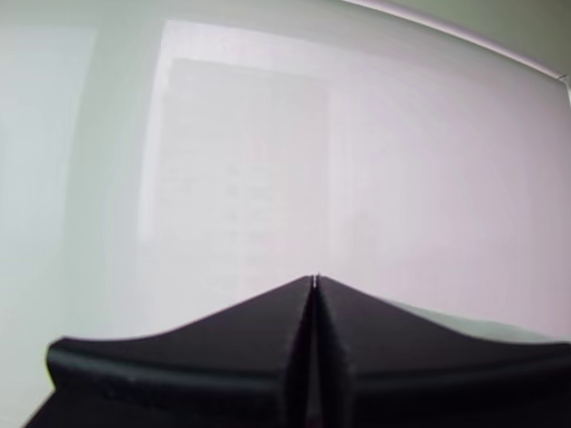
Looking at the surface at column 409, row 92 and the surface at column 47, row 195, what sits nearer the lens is the surface at column 47, row 195.
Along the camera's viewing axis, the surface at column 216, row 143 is 64.2 cm out.
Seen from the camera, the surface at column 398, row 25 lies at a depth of 78.3 cm.
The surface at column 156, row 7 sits 63.3 cm from the camera.
